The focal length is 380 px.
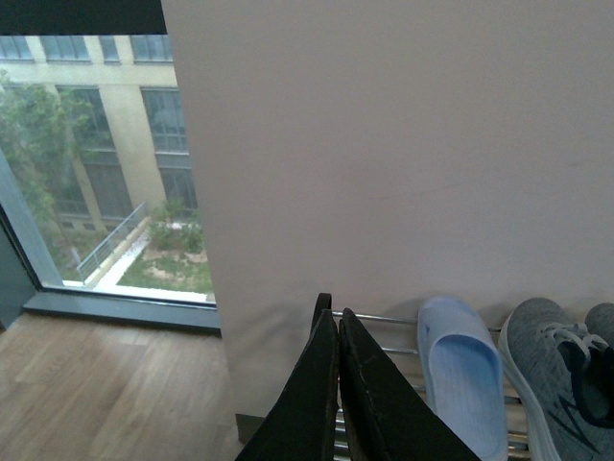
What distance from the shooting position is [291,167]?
52.0cm

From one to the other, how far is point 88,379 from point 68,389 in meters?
0.059

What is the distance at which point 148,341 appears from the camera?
1386 millimetres

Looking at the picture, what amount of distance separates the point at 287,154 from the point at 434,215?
21.8 cm

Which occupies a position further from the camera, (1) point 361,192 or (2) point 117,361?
(2) point 117,361

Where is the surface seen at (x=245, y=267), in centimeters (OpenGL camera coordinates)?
(-10.2, -5.3, -62.6)

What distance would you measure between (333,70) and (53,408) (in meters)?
1.275

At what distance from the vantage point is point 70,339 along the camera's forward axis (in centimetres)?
137.9

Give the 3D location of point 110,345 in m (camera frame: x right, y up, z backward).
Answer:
(-0.706, -0.396, -1.363)

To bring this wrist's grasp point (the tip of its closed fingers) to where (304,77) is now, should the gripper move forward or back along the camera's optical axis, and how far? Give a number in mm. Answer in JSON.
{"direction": "forward", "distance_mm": 355}

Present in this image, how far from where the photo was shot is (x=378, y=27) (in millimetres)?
417

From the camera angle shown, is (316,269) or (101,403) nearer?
(316,269)

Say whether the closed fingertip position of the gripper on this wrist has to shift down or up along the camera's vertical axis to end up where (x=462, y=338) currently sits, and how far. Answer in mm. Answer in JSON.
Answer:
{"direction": "down", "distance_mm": 119}

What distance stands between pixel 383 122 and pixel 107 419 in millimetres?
1160

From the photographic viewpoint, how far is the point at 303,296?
0.640 m

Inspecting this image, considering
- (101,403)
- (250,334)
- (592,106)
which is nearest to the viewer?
(592,106)

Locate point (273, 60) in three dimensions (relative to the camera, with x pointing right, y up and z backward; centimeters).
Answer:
(-3.9, 20.7, -44.9)

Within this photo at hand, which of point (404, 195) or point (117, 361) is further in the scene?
point (117, 361)

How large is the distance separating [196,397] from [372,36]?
1132mm

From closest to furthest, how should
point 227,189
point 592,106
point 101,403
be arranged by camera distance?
point 592,106
point 227,189
point 101,403

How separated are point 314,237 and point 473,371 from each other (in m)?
0.282

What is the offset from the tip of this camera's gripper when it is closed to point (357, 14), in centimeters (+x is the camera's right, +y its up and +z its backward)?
(4.7, 26.2, -31.2)

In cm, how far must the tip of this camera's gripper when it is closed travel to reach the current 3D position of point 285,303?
56.7

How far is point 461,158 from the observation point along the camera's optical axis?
48.1 cm

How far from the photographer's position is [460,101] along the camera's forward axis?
44.6 cm

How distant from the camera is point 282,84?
0.463 meters

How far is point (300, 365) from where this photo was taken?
7.6 centimetres
